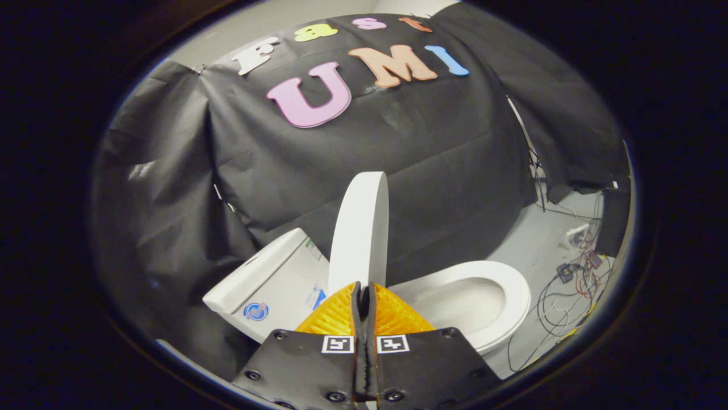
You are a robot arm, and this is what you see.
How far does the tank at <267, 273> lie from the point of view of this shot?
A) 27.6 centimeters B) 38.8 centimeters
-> A
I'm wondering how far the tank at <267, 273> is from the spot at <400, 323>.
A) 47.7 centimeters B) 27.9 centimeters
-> B
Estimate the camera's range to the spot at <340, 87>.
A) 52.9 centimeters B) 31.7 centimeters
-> A
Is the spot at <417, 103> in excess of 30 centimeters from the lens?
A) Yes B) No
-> A
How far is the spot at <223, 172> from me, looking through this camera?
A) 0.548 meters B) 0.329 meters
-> A
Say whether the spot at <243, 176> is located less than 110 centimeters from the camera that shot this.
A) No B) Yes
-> B
